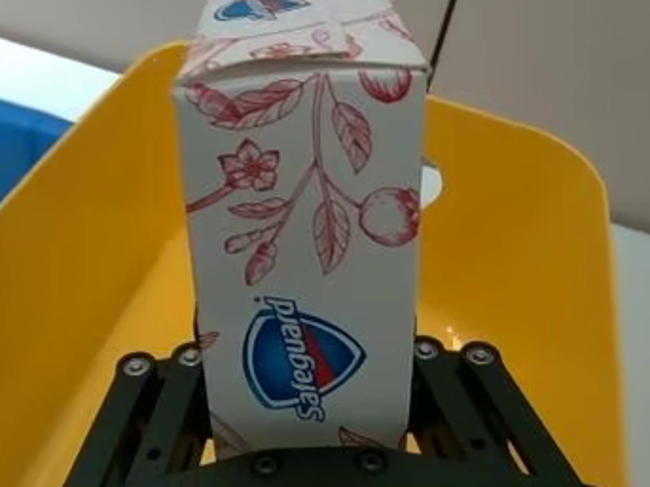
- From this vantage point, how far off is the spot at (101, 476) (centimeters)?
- 12.5 centimeters
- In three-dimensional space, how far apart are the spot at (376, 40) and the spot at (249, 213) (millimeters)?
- 32 millimeters
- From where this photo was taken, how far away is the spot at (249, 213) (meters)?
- 0.111 meters
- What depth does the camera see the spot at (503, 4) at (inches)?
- 15.5 inches
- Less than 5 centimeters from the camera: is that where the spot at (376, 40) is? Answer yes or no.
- no
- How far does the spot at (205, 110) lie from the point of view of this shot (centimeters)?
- 10.3 centimeters
